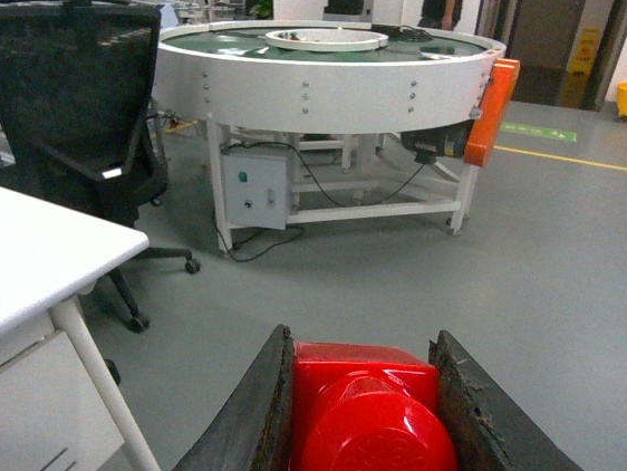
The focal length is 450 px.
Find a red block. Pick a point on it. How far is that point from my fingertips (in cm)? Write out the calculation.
Where the fingertips would meet: pixel (355, 348), depth ≈ 10.1 cm
Red block: pixel (367, 426), depth ≈ 7.0 cm
Ahead = object depth − fingertip depth = 7.0 − 10.1 = -3.1 cm
Right of the fingertips ≈ -0.1 cm
Down from the fingertips ≈ 0.5 cm
Distance = √(ahead² + right² + down²) = √((-3.1)² + (-0.1)² + 0.5²) = 3.1 cm
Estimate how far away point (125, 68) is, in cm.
130.6
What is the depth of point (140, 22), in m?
1.273
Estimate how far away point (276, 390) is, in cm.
7.8
